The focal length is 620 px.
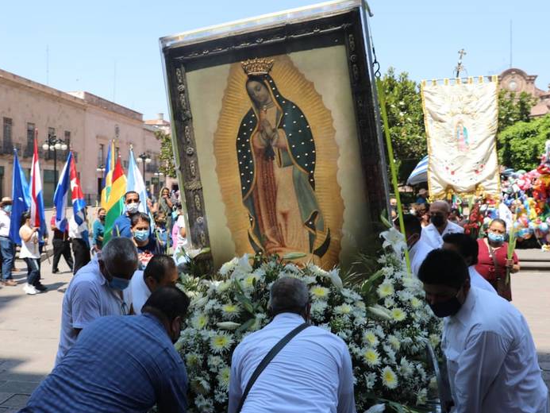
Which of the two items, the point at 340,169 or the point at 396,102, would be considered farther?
the point at 396,102

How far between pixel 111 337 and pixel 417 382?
2.09 meters

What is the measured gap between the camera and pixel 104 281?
4.17 m

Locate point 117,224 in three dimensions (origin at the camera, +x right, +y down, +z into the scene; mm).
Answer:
(-2413, 273, 9337)

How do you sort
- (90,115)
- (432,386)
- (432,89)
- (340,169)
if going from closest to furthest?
(432,386), (340,169), (432,89), (90,115)

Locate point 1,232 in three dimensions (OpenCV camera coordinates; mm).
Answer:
(-5895, 555, 13051)

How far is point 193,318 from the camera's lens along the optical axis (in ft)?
13.4

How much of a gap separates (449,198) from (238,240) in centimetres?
1539

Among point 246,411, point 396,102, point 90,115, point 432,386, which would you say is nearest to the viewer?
point 246,411

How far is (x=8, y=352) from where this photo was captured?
7812mm

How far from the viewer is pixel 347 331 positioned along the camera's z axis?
152 inches

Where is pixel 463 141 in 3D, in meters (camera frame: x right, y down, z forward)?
(5.68, -1.95, 18.91)

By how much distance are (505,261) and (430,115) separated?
12963 millimetres

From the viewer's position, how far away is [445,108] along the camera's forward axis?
1925 cm

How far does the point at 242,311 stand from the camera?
407 cm

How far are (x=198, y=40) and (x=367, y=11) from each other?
1369 mm

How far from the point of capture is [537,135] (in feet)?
121

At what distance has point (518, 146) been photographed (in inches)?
1464

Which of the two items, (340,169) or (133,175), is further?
(133,175)

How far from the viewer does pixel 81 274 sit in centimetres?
414

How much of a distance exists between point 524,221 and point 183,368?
19.5m

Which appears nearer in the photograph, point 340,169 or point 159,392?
point 159,392

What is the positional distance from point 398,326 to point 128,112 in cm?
6391
